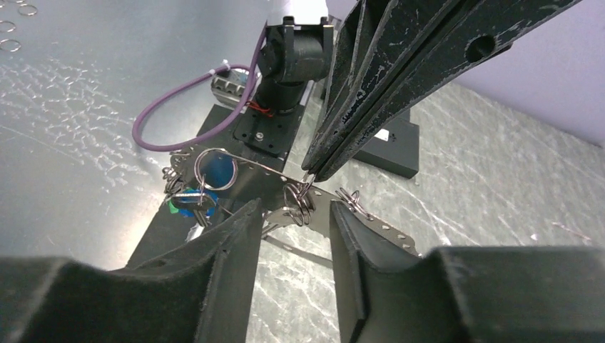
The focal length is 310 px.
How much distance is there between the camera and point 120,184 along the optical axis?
35.9cm

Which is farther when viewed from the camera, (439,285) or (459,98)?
(459,98)

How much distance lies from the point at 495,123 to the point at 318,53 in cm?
47.1

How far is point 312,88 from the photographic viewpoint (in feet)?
1.77

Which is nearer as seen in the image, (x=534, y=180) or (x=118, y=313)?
(x=118, y=313)

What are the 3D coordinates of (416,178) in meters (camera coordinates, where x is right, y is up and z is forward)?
(0.176, -0.013, 0.504)

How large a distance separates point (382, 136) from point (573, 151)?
512mm

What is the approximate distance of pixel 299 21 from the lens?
353 millimetres

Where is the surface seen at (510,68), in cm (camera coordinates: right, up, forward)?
(43.5, 21.7, 65.9)

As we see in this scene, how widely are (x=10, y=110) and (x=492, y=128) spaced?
786 millimetres

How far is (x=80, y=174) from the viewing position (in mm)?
351

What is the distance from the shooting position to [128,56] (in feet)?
1.50

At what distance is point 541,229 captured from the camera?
1.736 feet

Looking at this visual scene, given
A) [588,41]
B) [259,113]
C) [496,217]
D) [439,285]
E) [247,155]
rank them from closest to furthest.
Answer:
1. [439,285]
2. [247,155]
3. [259,113]
4. [496,217]
5. [588,41]

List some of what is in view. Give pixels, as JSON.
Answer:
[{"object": "keys", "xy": [190, 201]}, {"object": "keyring", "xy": [215, 170]}]

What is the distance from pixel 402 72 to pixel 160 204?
331mm

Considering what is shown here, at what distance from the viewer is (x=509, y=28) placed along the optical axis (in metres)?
0.10

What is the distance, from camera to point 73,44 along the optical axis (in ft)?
1.45
